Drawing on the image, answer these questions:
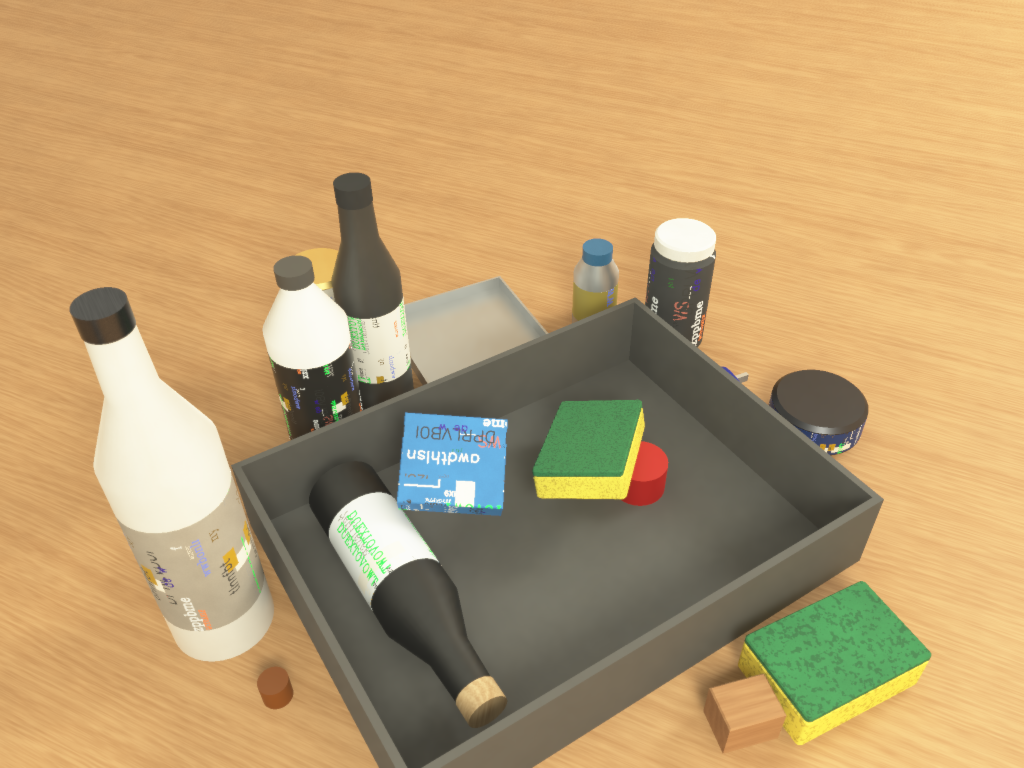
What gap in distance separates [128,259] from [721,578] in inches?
30.06

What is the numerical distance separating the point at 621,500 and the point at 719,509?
8.2cm

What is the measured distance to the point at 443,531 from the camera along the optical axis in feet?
2.464

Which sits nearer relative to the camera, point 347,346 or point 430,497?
point 430,497

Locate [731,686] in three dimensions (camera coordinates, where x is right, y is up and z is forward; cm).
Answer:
(14.8, -20.4, 61.1)

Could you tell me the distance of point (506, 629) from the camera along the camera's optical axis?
681 mm

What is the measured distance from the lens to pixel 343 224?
2.427ft

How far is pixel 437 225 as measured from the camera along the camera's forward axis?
1.103 meters

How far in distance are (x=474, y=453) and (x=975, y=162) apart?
0.886 meters

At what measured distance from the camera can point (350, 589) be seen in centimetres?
71.0

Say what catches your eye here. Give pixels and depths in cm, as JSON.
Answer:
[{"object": "bottle", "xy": [309, 351], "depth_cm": 72.5}, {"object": "box", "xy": [452, 464], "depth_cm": 69.1}]

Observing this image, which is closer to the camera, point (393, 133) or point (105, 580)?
point (105, 580)

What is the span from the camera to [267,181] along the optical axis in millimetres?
1188

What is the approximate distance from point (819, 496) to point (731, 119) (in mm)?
741

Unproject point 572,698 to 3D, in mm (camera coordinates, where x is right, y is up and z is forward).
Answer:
(38, -200, 577)

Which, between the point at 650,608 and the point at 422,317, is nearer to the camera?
the point at 650,608

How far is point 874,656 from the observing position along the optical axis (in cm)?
62.1

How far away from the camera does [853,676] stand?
61.0 cm
